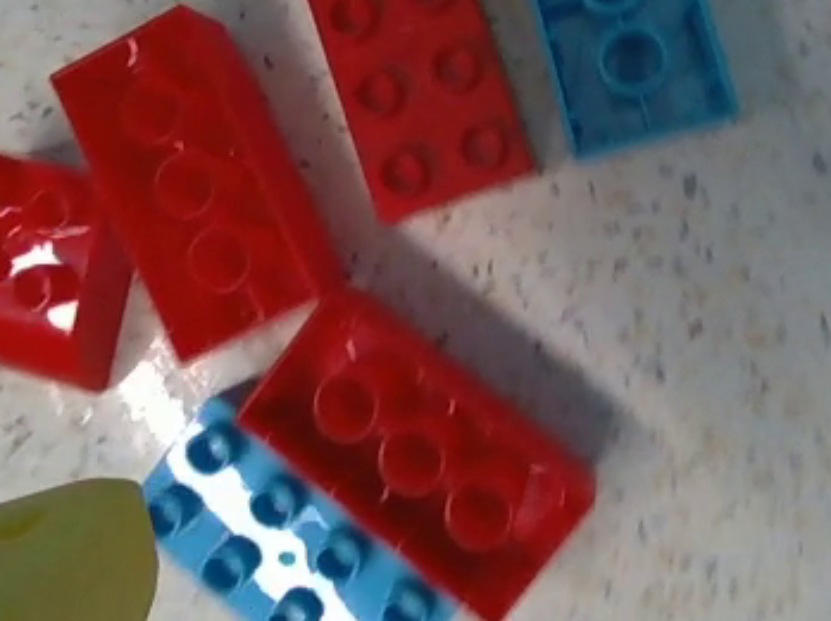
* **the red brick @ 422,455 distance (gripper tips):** 88 mm
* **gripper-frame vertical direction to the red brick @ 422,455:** down
